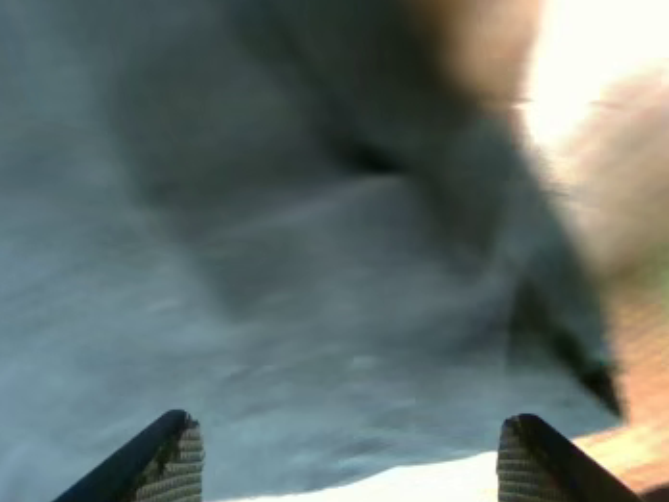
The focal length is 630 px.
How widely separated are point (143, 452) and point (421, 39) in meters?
0.061

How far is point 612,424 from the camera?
0.483 feet

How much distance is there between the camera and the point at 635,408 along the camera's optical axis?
14.1 centimetres

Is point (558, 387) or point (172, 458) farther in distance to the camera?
point (558, 387)

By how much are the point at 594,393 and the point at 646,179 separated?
0.066 metres

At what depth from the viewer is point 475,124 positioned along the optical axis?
0.271ft

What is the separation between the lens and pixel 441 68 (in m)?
0.076

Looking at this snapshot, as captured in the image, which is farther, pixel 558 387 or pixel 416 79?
pixel 558 387

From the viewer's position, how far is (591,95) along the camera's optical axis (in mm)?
77

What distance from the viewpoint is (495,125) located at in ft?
0.271

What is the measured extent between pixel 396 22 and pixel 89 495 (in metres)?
0.063

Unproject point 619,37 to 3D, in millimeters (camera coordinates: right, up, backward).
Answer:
(33, 25, -70)

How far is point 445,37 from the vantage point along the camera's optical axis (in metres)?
0.073

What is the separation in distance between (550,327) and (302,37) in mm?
74

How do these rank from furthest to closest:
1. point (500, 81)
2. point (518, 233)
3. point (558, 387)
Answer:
point (558, 387) → point (518, 233) → point (500, 81)

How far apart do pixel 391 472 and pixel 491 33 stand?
5.43 inches

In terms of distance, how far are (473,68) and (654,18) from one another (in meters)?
0.021

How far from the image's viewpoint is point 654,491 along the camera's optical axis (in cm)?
16.1

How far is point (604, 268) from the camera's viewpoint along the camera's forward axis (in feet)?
0.339

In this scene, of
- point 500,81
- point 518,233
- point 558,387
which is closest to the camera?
point 500,81

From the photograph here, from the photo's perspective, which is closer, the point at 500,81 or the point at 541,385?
the point at 500,81

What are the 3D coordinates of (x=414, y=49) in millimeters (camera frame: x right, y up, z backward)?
(10, 25, -75)

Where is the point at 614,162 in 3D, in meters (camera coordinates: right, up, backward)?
(0.039, 0.012, -0.085)
